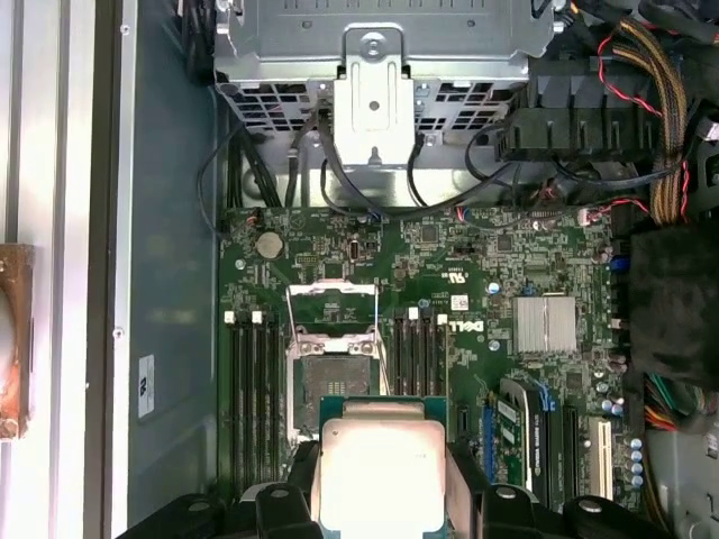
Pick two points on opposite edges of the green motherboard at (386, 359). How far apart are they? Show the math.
True span ≈ 29.9 cm
Edges: (218, 359), (607, 359)
Apparent span = 607 - 218 = 389 px
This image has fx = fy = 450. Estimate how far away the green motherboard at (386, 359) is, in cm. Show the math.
Distance from the camera = focal length · true span / apparent span = 450 · 29.9 / 389 = 34.6 cm
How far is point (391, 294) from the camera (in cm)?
34.4
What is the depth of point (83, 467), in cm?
19.0
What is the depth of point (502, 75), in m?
0.27
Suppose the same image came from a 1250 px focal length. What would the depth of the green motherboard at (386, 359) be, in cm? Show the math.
Distance from the camera = focal length · true span / apparent span = 1250 · 29.9 / 389 = 96.1 cm
